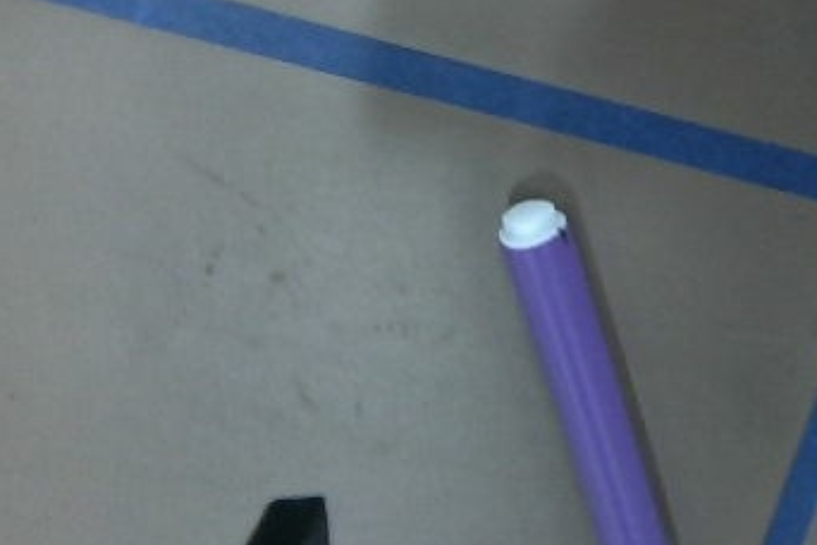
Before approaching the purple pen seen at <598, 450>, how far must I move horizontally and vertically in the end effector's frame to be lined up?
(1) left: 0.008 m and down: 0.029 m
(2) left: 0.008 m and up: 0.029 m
1
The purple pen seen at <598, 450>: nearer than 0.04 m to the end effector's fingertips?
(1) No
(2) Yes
1
